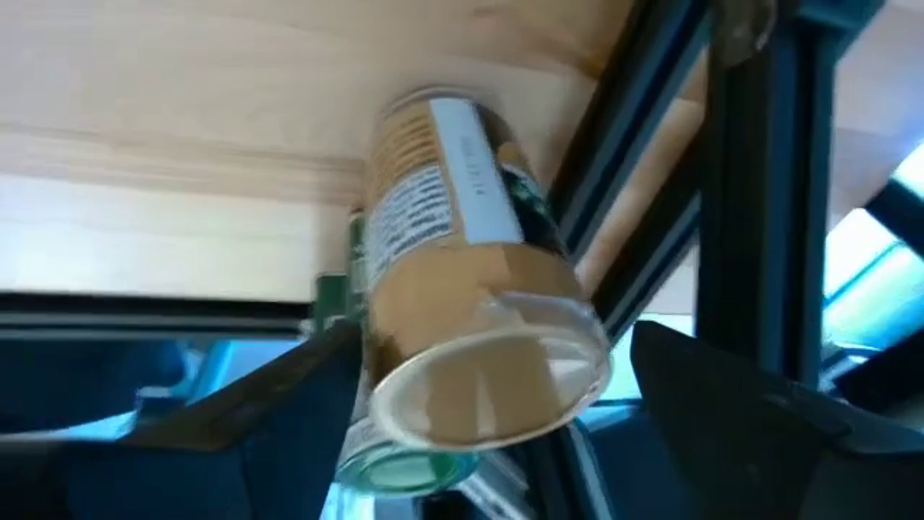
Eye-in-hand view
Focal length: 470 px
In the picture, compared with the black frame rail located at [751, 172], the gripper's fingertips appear lower.
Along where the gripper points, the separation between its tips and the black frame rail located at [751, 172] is 0.6 inches.
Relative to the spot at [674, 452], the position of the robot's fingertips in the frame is higher.
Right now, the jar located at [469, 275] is 0.6 inches from the gripper tips.
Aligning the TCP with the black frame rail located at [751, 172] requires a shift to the right.
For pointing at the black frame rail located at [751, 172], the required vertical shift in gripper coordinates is up.
